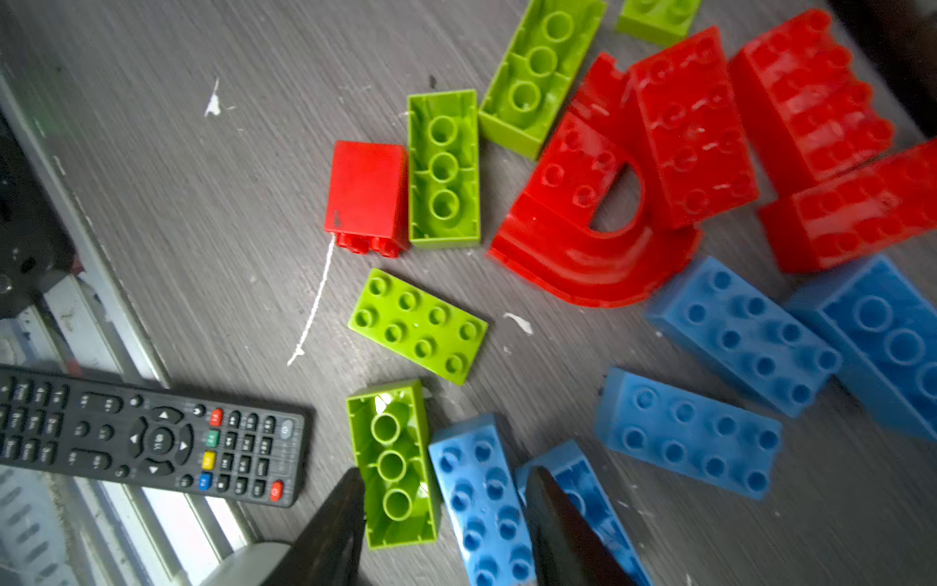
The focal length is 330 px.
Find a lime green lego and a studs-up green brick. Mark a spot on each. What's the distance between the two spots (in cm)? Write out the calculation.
Lime green lego: at (659, 21), depth ≈ 15.4 cm
Studs-up green brick: at (408, 320), depth ≈ 16.1 cm
Offset across the image ≈ 17.8 cm
Depth offset = 16.1 - 15.4 = 0.7 cm
Distance = √(offset across the image² + depth offset²) = √(17.8² + 0.7²) = 17.8 cm
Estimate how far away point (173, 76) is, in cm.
19.0
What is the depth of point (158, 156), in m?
0.189
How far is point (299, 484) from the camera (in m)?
0.174
